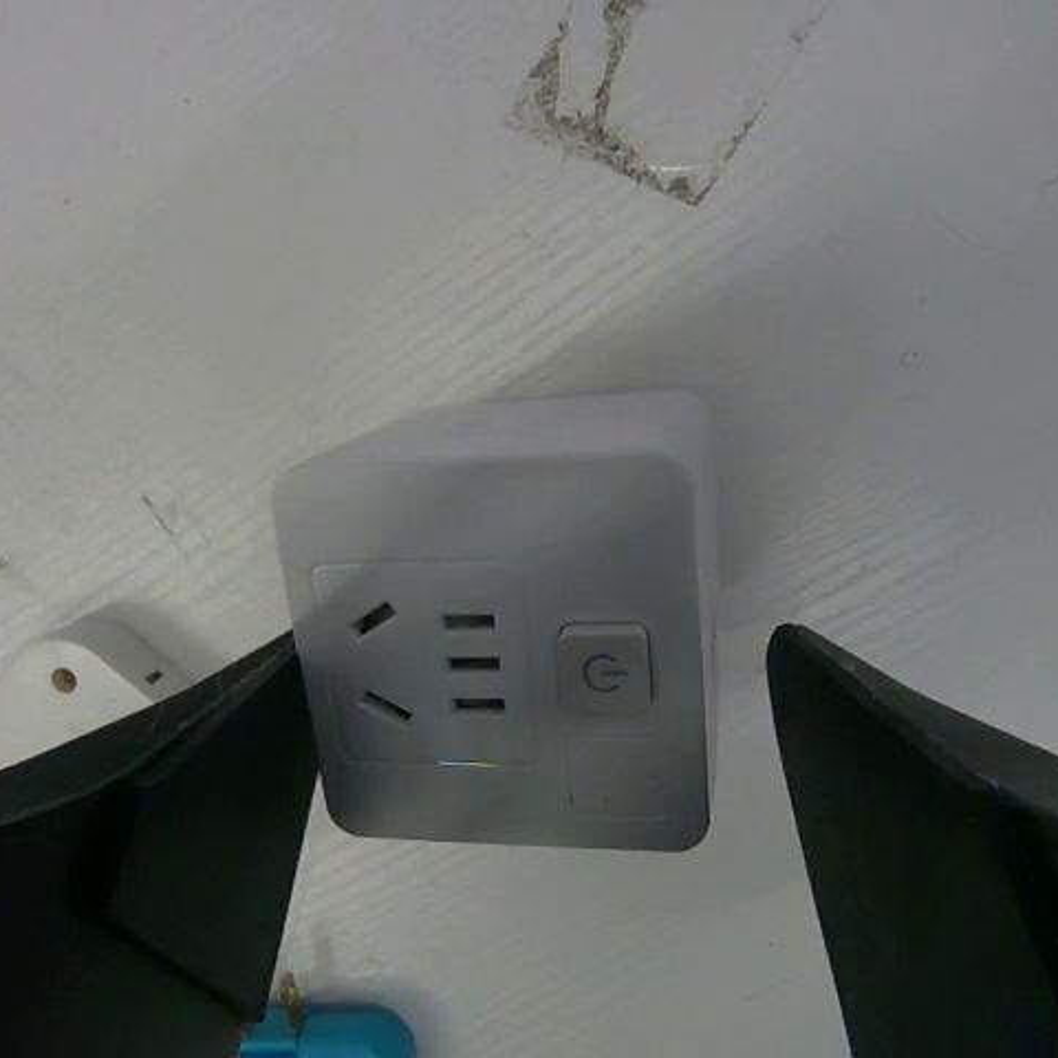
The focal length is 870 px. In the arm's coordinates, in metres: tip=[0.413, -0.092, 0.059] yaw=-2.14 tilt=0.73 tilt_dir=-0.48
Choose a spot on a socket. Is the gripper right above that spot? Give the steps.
Socket: pixel (497, 618)
Going straight down, the gripper lands at: (549, 647)
Gap right in the image: about -0.005 m
Gap up in the image: about 0.011 m
Image right, in the arm's axes = (cos(yaw), sin(yaw)) = (cos(-2.14), sin(-2.14)) = (-0.539, -0.842)
Image up, in the arm's axes = (-sin(yaw), cos(yaw)) = (0.842, -0.539)
Move = gap right * image right + gap up * image up = -0.005 * (-0.539, -0.842) + 0.011 * (0.842, -0.539) = (0.012, -0.002) m
Goal = tip + move = (0.413, -0.092) + (0.012, -0.002) = (0.425, -0.094) m
Length of the move = sqrt(0.012^2 + (-0.002)^2) = 0.012 m
Lined up (within 0.02 m)? 0.012 < 0.02, so yes
